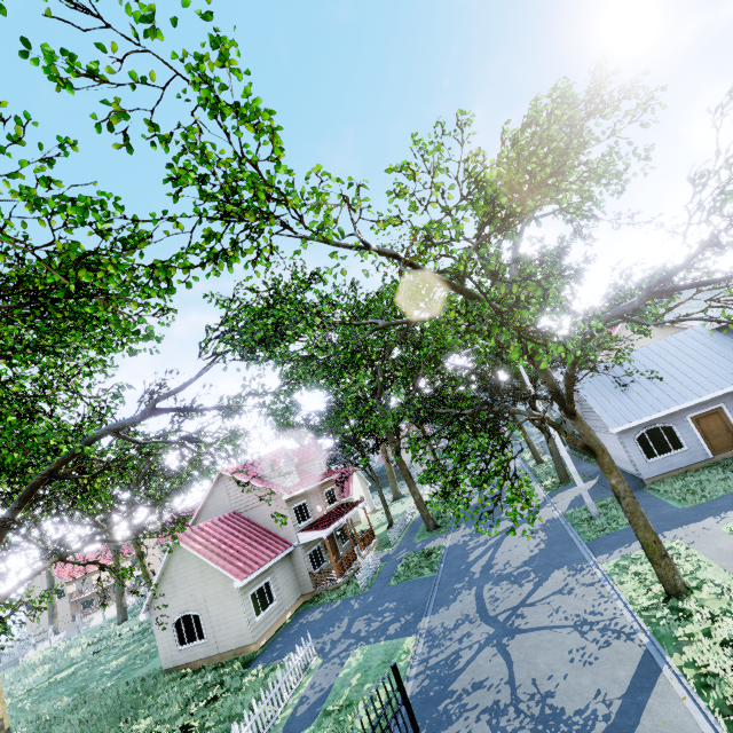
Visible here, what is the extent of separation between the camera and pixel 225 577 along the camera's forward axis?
1897 centimetres

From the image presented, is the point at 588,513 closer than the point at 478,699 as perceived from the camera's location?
No

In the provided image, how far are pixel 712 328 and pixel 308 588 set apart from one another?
1104 inches

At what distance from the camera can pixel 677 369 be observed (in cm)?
2008

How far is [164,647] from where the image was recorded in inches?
771

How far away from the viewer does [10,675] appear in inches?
1422

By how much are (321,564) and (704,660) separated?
2070 centimetres

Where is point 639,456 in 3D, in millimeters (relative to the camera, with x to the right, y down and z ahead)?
(14324, 4715, 19219)

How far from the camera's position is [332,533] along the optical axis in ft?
90.4

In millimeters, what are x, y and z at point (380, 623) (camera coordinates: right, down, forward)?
(621, 11154, 15898)

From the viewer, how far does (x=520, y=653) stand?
10711 millimetres

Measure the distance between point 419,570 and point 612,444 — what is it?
13719 mm

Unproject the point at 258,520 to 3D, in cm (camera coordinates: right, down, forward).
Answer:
(-717, 1021, 2428)

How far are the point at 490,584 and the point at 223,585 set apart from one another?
1324 cm

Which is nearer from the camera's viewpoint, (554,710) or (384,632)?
(554,710)

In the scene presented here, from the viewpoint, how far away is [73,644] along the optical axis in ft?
124

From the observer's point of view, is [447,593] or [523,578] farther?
[447,593]

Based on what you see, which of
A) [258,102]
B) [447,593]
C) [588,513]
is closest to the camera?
[258,102]

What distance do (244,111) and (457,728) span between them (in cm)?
1367

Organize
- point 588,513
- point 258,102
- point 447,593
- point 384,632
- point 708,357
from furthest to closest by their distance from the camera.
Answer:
point 708,357 > point 588,513 > point 447,593 > point 384,632 > point 258,102

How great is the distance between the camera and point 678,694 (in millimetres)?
7641

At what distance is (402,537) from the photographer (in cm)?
2873

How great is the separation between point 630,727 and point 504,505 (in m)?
20.1
